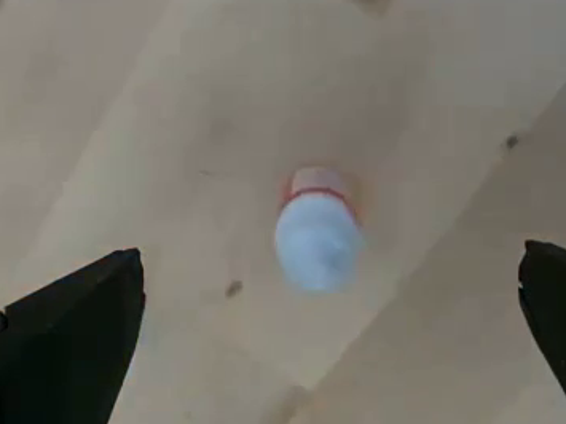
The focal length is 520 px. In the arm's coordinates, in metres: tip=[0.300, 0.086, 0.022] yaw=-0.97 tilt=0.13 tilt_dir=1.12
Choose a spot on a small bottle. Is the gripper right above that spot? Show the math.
Small bottle: at (319, 241)
Where the gripper would land: (327, 253)
Error right in the picture ≈ -0.002 m
Error up in the picture ≈ 0.003 m
Picture right, in the arm's axes = (cos(yaw), sin(yaw)) = (cos(-0.97), sin(-0.97)) = (0.565, -0.825)
Picture up, in the arm's axes = (-sin(yaw), cos(yaw)) = (0.825, 0.565)
Move = error right · picture right + error up · picture up = -0.002 · (0.565, -0.825) + 0.003 · (0.825, 0.565) = (0.001, 0.003) m
Goal = tip + move = (0.300, 0.086) + (0.001, 0.003) = (0.301, 0.089) m
Distance to move = √(0.001² + 0.003²) = 0.003 m
Lined up (within 0.02 m)? 0.003 < 0.02, so yes
